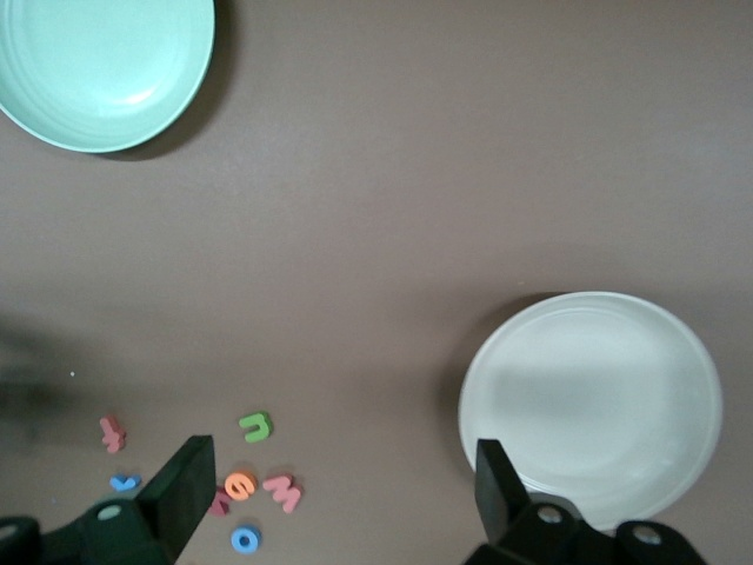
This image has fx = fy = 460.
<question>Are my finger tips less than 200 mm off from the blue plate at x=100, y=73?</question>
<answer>No</answer>
